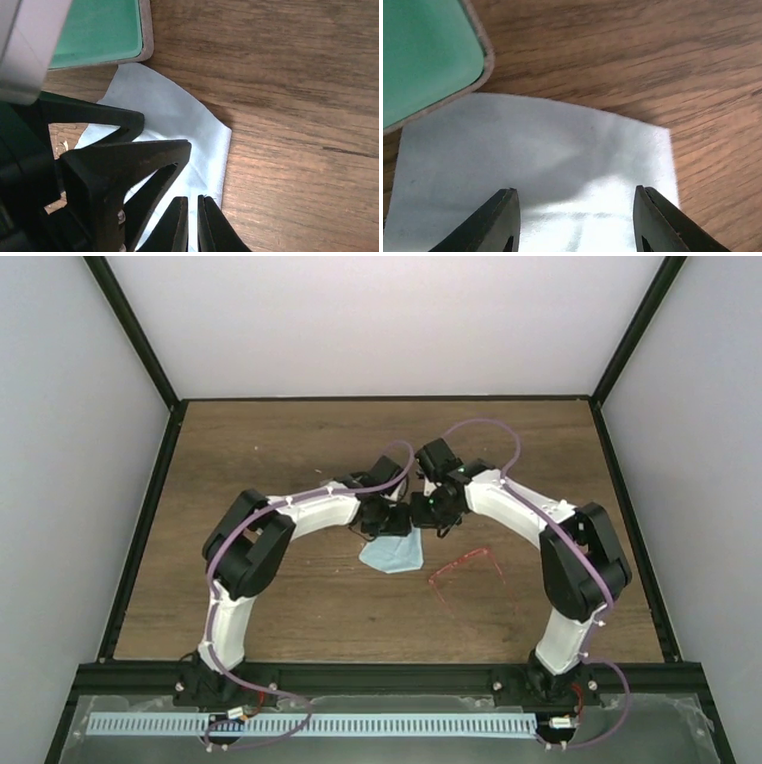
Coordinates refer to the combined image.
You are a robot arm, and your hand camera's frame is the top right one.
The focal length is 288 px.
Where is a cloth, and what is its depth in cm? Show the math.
Location: (535, 156)
Opposite edges: (393, 183), (676, 183)
Apparent size = 676 - 393 = 283 px
Actual size: about 10.7 cm
Distance = focal length * actual size / apparent size = 288 * 10.7 / 283 = 10.9 cm
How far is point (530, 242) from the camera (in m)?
0.103
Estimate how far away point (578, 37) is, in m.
0.098
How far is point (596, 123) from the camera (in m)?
0.106
